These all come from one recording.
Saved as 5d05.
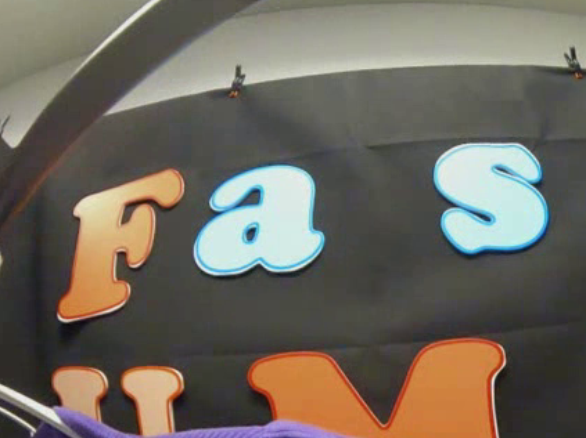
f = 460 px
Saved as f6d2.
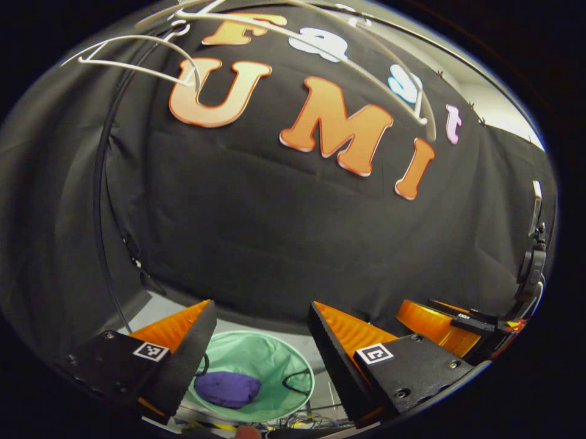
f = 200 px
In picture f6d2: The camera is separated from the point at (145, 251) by 0.722 m.
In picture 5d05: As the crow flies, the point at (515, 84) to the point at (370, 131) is 0.384 m.
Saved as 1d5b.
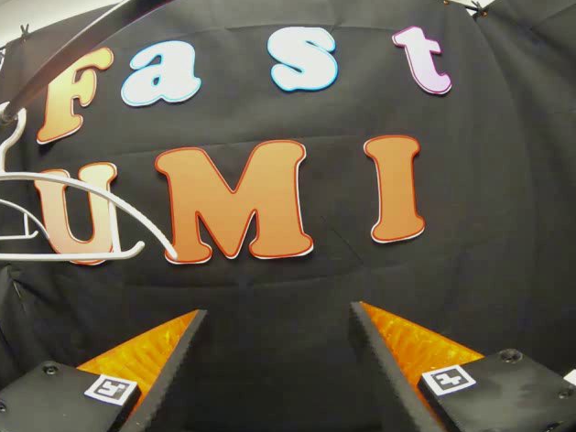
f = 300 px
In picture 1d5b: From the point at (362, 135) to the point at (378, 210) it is 0.231 m.
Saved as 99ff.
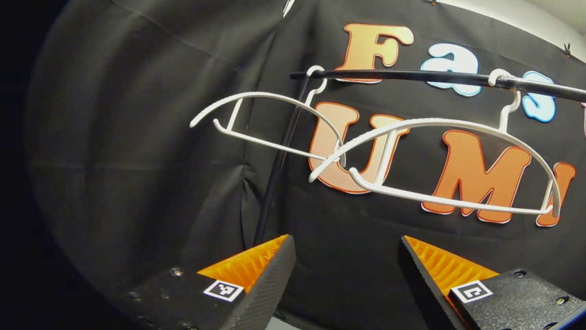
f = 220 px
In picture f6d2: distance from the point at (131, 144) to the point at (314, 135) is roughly 0.687 m
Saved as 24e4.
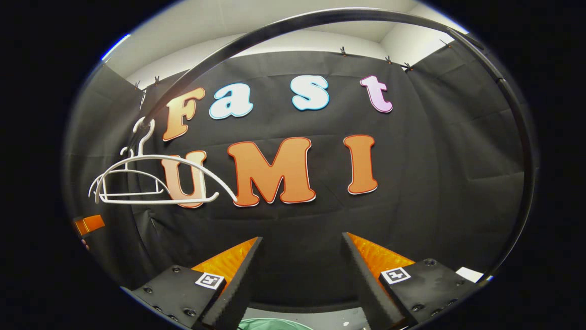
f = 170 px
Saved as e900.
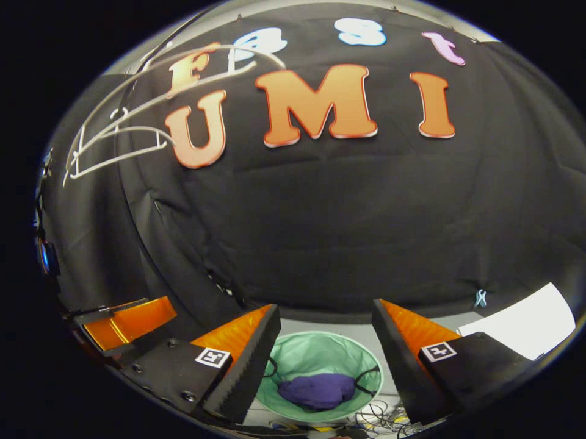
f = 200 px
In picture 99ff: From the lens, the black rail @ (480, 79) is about 0.182 m away.
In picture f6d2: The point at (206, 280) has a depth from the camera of 0.805 m.
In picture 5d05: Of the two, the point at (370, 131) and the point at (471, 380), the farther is the point at (370, 131).
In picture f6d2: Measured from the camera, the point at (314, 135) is 0.574 m away.
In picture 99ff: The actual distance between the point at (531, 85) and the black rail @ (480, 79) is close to 0.077 m.
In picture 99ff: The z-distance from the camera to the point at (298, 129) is 0.834 m.
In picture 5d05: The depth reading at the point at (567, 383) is 0.495 m.
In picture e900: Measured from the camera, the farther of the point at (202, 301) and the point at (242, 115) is the point at (202, 301).
